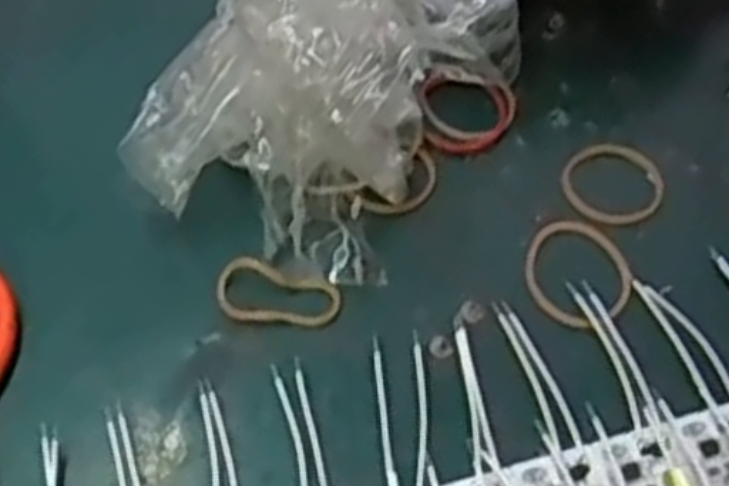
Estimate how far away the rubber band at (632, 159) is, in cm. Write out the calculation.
Endpoints: (560, 184), (664, 184)
True size ~ 3.1 cm
Size in pixels = 664 - 560 = 104 px
Focal length ~ 1100 px
Depth = focal length * true size / size in pixels = 1100 * 3.1 / 104 = 32.8 cm
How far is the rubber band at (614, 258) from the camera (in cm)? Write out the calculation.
Endpoints: (578, 220), (578, 329)
True size ~ 3.1 cm
Size in pixels = 329 - 220 = 109 px
Depth = focal length * true size / size in pixels = 1100 * 3.1 / 109 = 31.3 cm
